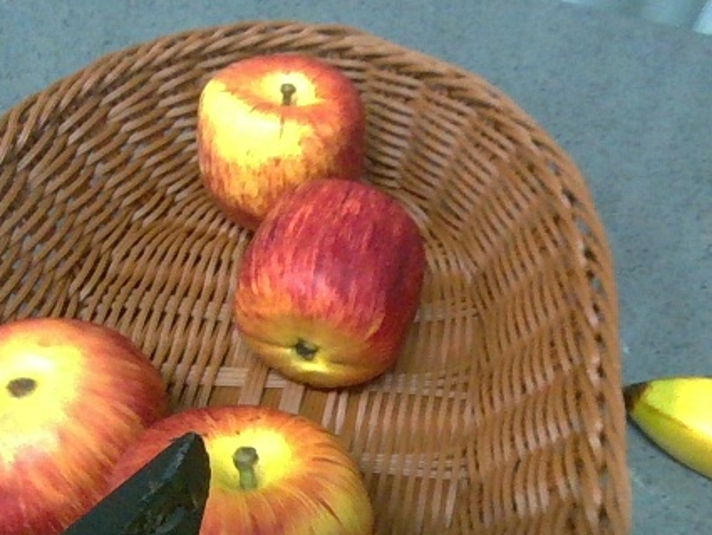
**Question:** Relative to where the hand is now, is the gripped apple at [19, 428] left or right? Use a full sentence.
**Answer:** To center on the gripped apple at [19, 428], the arm must translate left.

**Question:** What's the camera depth reading for the wicker basket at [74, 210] (inches)? Round it. Use a full sentence.
**Answer:** The estimated depth of the wicker basket from the camera is 11 in.

**Question:** How far does the hand need to go straight ahead to be even with the gripped apple at [19, 428] (inches)? Round it. Use a full sentence.
**Answer:** Counting only the direction the gripper points, the gripped apple at [19, 428] is ahead of the jaw tips by 2 in.

**Question:** Need to know: does aligning with the wicker basket require a leftward move of the jaws?
**Answer:** yes

